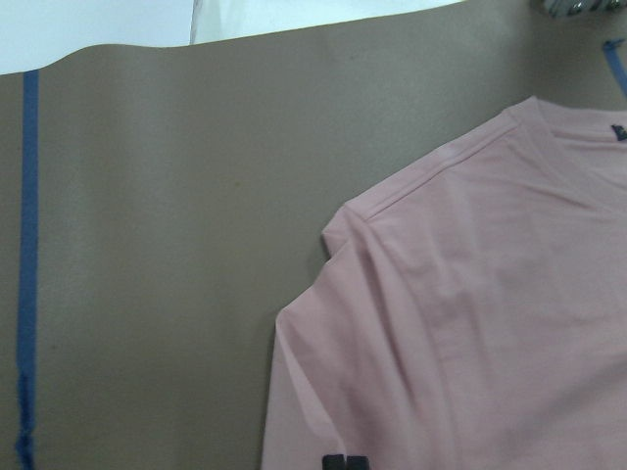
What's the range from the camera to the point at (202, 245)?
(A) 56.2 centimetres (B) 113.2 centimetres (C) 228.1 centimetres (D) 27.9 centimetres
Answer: (D)
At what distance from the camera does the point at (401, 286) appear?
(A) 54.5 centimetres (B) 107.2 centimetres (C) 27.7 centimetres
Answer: (C)
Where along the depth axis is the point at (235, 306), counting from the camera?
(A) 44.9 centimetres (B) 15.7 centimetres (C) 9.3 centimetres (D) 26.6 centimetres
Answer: (D)
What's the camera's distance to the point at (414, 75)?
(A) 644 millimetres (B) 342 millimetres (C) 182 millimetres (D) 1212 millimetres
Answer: (B)
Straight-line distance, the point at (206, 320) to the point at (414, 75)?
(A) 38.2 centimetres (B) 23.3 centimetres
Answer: (B)
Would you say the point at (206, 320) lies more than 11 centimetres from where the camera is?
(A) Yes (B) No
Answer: (A)
